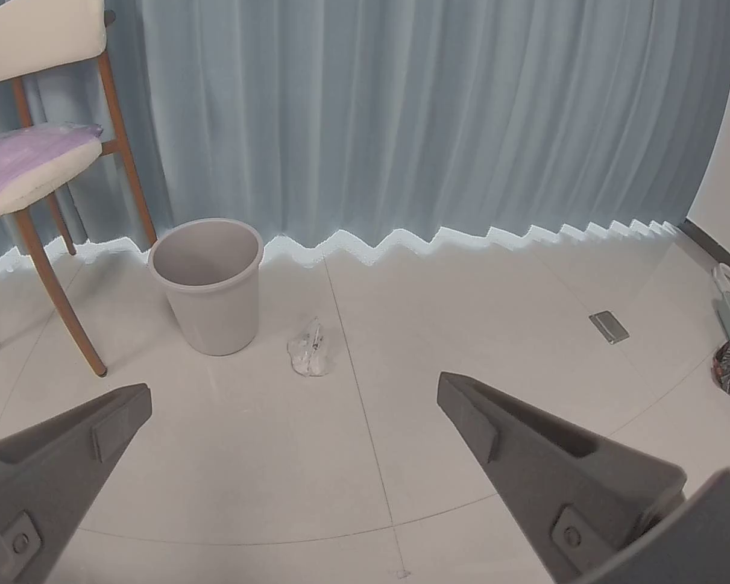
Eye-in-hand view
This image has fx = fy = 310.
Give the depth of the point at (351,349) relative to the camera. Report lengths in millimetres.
739 mm

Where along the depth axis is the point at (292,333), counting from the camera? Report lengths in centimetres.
74.2 cm

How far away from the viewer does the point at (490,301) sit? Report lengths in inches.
36.4 in

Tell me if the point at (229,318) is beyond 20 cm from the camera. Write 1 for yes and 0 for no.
1

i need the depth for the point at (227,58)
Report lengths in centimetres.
51.9 cm

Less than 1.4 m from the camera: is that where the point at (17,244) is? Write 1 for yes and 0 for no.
1

